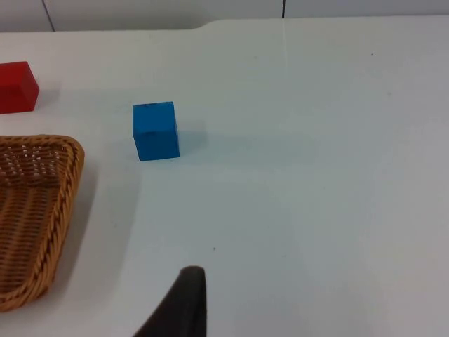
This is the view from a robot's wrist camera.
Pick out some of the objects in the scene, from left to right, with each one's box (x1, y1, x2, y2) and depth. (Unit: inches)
brown wicker basket: [0, 136, 84, 312], 18.9 in
red block: [0, 62, 39, 114], 22.2 in
blue cube: [133, 102, 180, 161], 19.5 in

